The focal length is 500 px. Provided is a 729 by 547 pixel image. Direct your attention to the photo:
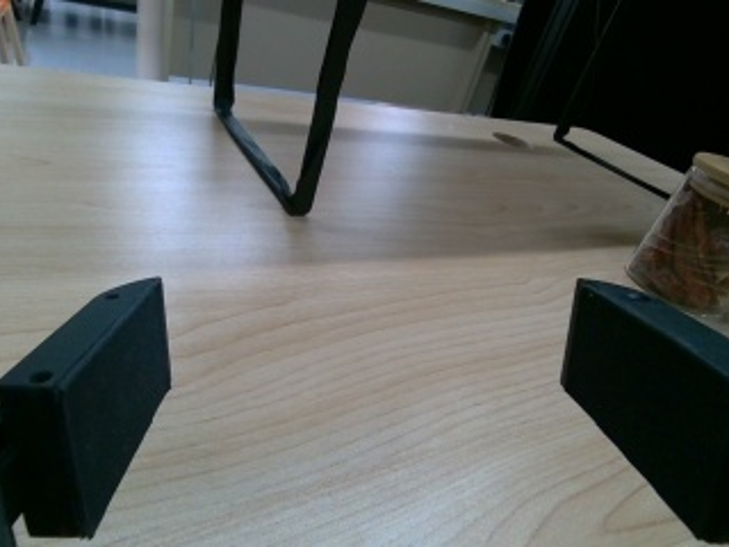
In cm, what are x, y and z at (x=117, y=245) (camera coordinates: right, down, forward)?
(-13.4, -1.5, 25.8)

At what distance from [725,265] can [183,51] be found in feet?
5.176

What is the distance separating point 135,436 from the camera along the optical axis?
0.084 metres

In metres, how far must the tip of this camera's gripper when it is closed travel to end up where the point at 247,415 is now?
0.101

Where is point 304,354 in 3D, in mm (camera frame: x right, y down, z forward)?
(-28, 37, 227)

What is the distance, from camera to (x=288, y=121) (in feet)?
1.641

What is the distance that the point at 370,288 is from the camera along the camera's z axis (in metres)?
0.286

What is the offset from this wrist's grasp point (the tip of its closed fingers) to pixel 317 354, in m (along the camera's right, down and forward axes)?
(-0.022, 0.030, 0.115)

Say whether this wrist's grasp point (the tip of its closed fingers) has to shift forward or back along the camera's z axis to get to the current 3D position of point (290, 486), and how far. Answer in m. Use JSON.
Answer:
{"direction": "forward", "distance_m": 0.057}

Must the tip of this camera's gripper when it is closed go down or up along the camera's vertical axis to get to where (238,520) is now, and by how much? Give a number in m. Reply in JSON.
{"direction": "down", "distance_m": 0.072}

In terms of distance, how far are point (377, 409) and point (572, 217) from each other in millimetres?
330

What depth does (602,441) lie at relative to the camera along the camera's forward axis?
0.230 m

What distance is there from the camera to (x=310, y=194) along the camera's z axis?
0.332m

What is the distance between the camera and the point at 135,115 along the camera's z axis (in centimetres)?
41.4

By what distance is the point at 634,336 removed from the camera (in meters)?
0.084

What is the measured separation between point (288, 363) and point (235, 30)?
33.5 centimetres

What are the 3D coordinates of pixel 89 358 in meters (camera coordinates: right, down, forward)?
(-0.040, 0.012, 0.068)

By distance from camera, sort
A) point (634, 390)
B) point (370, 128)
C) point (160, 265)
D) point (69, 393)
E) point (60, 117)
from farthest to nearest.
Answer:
1. point (370, 128)
2. point (60, 117)
3. point (160, 265)
4. point (634, 390)
5. point (69, 393)

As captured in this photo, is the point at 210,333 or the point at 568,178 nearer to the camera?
the point at 210,333

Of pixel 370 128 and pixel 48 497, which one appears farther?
pixel 370 128

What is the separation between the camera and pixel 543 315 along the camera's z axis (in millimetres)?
310

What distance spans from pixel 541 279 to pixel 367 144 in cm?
23.0

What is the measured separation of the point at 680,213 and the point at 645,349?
315 mm

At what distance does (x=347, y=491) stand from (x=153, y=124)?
1.161 ft

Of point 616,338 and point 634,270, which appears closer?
point 616,338

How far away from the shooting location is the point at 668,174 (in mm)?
699

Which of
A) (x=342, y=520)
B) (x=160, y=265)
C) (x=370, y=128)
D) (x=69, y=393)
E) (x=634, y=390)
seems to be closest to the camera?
(x=69, y=393)
